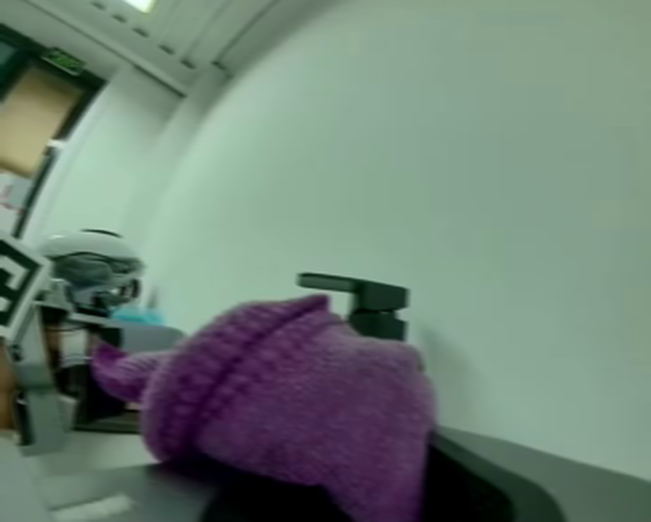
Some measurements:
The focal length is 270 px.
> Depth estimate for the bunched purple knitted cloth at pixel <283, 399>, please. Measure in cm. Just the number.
7.2
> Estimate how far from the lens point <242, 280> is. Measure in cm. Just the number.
56.0
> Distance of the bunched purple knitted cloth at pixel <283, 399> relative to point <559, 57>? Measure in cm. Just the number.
46.1
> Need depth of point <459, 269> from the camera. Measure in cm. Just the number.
24.7
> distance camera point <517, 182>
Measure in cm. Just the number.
23.0
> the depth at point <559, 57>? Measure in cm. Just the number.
23.0
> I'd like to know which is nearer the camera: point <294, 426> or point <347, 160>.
point <294, 426>
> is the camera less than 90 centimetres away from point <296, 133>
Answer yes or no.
yes
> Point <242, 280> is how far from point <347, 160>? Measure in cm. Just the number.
30.8
